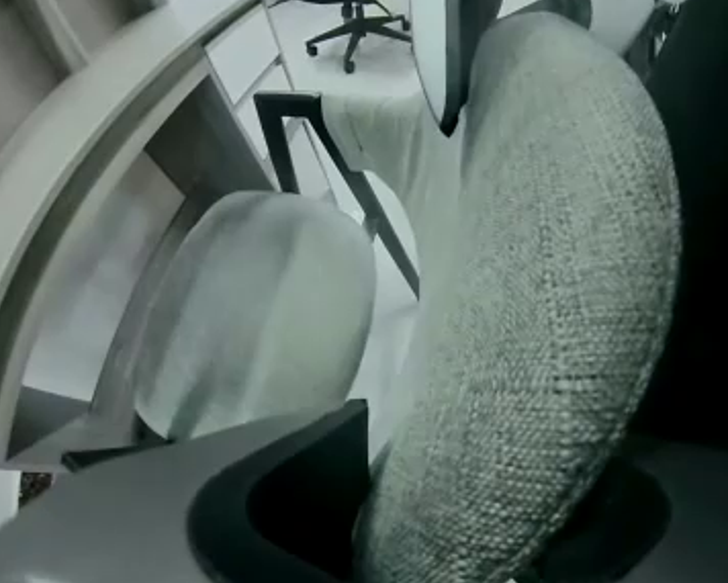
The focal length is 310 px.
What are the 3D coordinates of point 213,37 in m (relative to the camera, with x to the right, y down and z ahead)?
(-0.274, -0.413, 0.409)

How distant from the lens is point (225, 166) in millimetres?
673

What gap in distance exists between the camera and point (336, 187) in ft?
3.577

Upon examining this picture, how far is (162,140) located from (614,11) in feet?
2.765

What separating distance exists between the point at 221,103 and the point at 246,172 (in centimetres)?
19.4

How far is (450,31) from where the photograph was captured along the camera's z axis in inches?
4.17

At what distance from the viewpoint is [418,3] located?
0.103 metres

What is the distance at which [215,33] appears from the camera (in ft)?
1.347

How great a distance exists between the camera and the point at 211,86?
0.460 meters

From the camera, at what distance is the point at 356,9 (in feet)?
4.327

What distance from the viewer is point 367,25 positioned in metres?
1.364

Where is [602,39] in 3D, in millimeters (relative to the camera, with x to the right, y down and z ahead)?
(97, -107, 81)

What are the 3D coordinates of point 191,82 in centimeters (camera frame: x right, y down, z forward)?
(-28.7, -31.6, 40.7)

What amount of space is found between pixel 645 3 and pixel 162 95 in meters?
0.536

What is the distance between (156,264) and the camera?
72.0 cm
